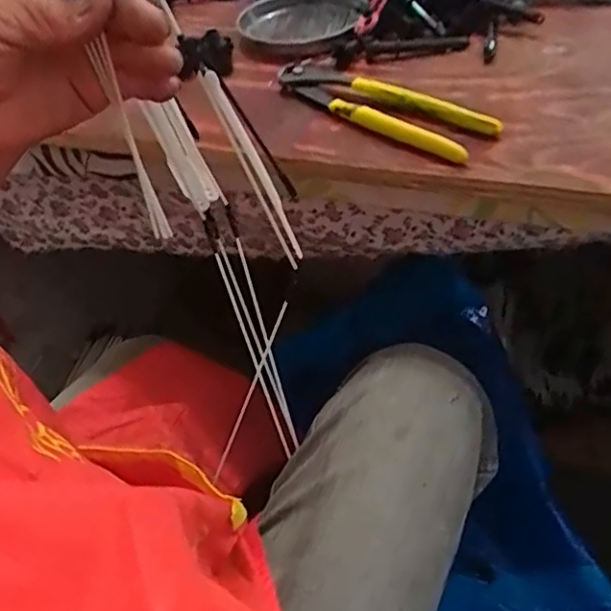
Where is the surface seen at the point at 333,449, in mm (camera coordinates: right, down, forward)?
(21, 107, 456)

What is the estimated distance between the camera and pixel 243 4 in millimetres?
667

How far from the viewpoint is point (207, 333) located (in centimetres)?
130.7

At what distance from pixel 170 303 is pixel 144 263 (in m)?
0.102

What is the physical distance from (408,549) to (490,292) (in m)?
0.752

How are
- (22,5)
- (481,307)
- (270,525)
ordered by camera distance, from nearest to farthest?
1. (22,5)
2. (270,525)
3. (481,307)

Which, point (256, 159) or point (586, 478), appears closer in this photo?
point (256, 159)

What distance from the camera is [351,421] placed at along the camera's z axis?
46.3cm

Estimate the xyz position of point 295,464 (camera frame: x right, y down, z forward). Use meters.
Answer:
(-0.008, 0.127, 0.489)

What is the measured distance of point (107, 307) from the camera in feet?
4.514

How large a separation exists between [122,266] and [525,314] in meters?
0.843

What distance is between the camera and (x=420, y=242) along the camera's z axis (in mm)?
658

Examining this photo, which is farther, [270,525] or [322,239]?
[322,239]

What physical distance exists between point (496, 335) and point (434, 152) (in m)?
0.691

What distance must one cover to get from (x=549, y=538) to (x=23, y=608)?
0.951 meters

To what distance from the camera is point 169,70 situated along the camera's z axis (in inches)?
11.67

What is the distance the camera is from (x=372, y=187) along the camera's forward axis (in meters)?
0.481

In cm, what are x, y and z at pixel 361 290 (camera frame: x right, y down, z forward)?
(11.8, -3.1, 128.6)

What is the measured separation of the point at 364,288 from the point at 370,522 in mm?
893

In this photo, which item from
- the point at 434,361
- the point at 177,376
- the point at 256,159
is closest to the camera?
the point at 256,159

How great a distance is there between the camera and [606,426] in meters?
1.089

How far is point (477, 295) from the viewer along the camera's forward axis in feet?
3.594

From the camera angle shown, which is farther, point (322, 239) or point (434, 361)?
point (322, 239)
